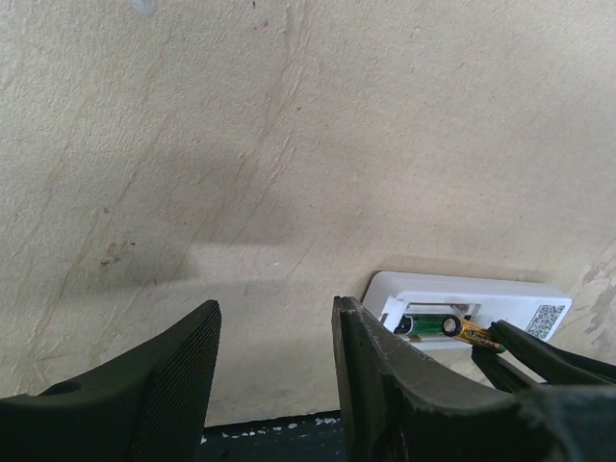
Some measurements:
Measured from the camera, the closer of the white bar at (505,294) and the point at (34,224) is the point at (34,224).
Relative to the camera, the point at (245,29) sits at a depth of 12.9 cm.
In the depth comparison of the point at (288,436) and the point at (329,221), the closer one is the point at (329,221).
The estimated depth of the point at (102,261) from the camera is 14.2 cm.
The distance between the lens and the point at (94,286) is 14.5 cm.
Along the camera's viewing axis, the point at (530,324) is 24.6 cm out.
